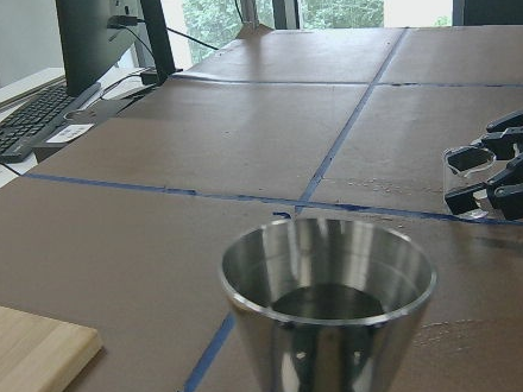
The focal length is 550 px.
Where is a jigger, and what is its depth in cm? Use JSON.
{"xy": [329, 295], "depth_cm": 20.9}
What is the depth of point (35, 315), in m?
0.450
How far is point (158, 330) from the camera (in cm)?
44.5
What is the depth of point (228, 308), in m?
0.460
